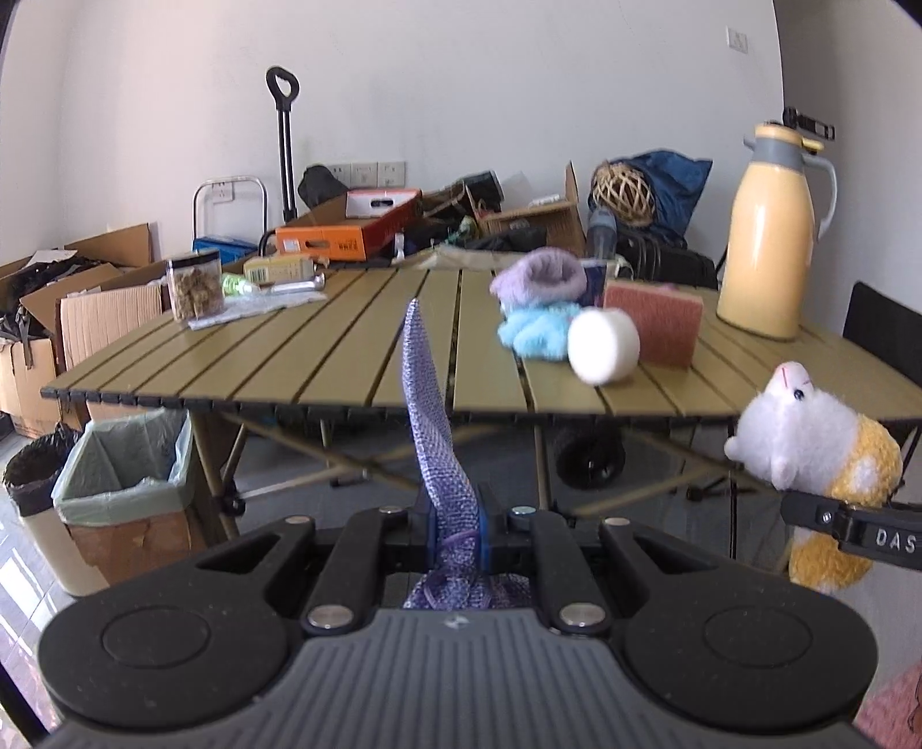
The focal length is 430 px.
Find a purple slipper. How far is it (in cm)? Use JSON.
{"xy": [539, 277], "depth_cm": 40.9}
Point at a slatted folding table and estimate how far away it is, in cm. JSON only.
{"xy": [323, 358], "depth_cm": 39.3}
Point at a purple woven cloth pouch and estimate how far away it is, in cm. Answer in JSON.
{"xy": [430, 415], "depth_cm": 13.5}
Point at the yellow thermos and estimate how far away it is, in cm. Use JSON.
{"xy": [770, 231], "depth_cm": 44.7}
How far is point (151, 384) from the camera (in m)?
0.334
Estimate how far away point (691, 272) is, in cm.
93.8
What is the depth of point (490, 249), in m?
0.811
